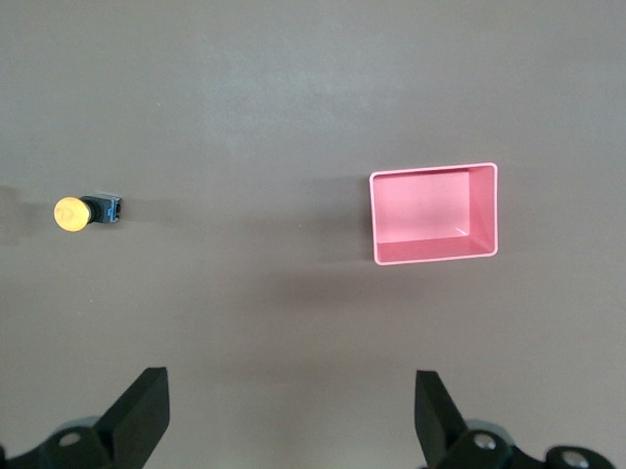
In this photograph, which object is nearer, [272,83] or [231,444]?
[272,83]

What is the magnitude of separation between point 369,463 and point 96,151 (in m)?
0.580

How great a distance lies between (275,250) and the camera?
560 millimetres

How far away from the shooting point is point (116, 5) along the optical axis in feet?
1.642

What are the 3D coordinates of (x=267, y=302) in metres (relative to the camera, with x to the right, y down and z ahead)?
(-0.062, 0.093, 0.575)

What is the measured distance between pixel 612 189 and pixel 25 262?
2.575 ft

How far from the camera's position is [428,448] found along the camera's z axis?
130mm

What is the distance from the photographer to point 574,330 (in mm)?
575

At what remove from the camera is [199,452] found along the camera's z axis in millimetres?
624

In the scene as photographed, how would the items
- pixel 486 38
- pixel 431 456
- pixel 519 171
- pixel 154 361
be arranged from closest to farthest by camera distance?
1. pixel 431 456
2. pixel 486 38
3. pixel 519 171
4. pixel 154 361

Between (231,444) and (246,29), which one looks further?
(231,444)

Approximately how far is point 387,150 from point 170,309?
36.0cm

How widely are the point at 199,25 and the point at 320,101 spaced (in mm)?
171

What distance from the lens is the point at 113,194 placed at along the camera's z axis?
21.59 inches

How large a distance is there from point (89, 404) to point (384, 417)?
1.396ft

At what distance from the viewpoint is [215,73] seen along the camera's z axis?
0.515 meters

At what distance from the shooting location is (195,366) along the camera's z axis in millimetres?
596

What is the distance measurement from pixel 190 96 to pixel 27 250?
0.992ft

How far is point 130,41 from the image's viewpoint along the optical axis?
0.509 meters

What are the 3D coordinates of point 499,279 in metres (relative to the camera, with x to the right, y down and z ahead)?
(0.253, 0.062, 0.563)

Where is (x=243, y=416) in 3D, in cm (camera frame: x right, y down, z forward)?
(-10.0, 26.3, 61.0)

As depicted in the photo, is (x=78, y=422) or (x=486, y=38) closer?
(x=486, y=38)

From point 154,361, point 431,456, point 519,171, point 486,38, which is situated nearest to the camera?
point 431,456
